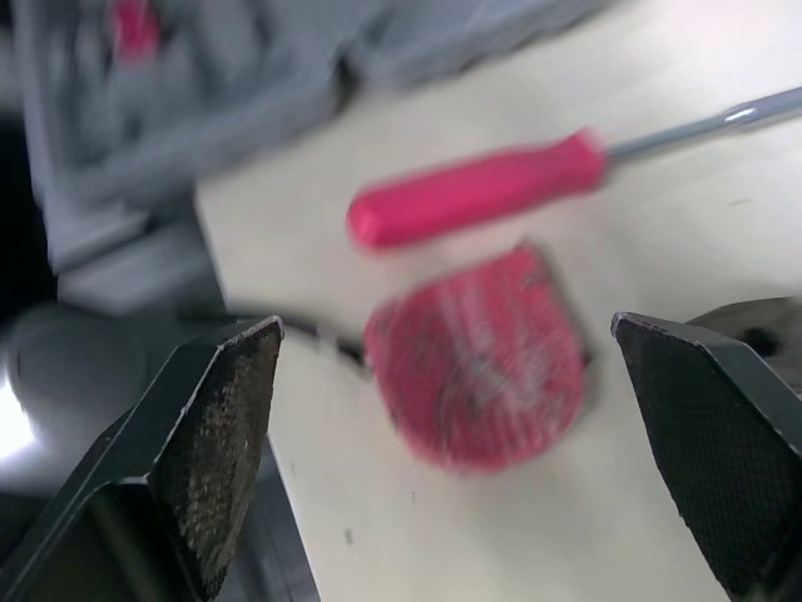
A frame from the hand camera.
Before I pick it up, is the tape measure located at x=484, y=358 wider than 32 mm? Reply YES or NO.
YES

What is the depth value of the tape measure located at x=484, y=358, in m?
0.131

